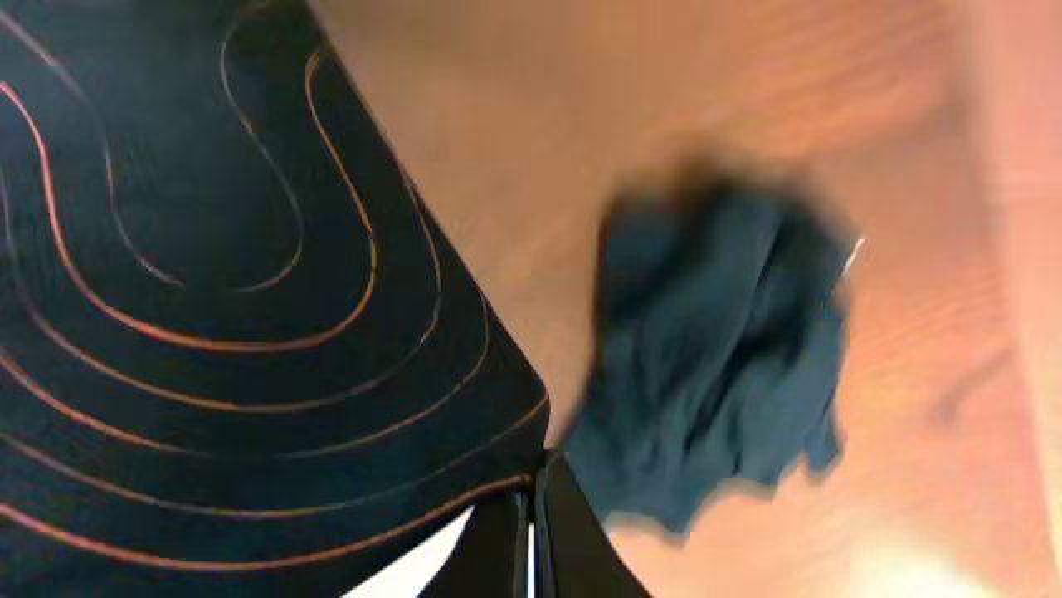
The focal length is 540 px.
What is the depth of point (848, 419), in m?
0.39
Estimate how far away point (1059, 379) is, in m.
0.41
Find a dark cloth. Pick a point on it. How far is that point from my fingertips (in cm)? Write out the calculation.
Where the fingertips would meet: at (525, 494), depth ≈ 9.5 cm
Dark cloth: at (720, 313), depth ≈ 28.8 cm
Forward = object depth - fingertip depth = 28.8 - 9.5 = 19.3 cm
Right of the fingertips ≈ 10.5 cm
Down from the fingertips ≈ -2.6 cm
Distance = √(forward² + right² + down²) = √(19.3² + 10.5² + (-2.6)²) = 22.1 cm
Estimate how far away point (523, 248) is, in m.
0.32
